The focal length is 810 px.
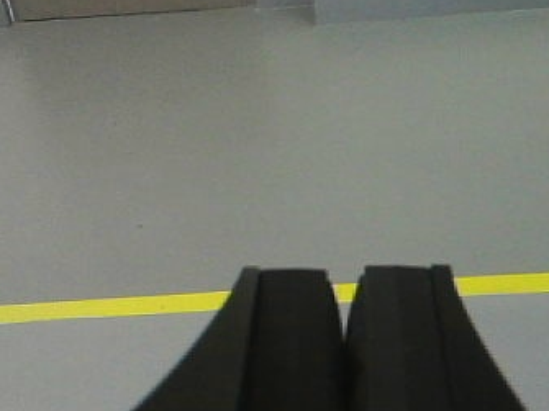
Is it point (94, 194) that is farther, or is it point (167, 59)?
point (167, 59)

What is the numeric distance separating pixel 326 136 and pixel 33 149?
77.6 centimetres

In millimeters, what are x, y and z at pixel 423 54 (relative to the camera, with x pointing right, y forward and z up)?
(448, 2389, 454)

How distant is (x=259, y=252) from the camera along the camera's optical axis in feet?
5.438

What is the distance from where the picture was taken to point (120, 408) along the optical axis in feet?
4.451

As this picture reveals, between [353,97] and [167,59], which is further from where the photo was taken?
[167,59]

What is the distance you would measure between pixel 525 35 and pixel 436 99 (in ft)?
1.678

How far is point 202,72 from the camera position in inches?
98.19

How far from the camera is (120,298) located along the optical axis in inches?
63.30

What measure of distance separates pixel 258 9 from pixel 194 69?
1.722 feet

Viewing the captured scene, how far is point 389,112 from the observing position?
2114mm

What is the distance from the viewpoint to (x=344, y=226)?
5.578 ft

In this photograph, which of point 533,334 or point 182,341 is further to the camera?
point 182,341

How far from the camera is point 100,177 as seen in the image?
6.640 ft

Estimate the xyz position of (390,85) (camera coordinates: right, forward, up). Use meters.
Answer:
(0.325, 2.240, 0.335)

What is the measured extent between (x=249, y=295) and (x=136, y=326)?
1.450 meters

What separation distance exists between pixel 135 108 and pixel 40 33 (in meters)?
0.868

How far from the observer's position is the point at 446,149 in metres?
1.908

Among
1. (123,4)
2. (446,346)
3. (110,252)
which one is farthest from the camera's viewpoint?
(123,4)

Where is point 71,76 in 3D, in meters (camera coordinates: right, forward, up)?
(-0.639, 2.600, 0.412)

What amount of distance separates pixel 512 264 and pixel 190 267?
0.627 meters

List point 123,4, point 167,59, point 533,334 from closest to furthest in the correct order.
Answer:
1. point 533,334
2. point 167,59
3. point 123,4

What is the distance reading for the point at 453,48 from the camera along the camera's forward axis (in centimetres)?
241.0
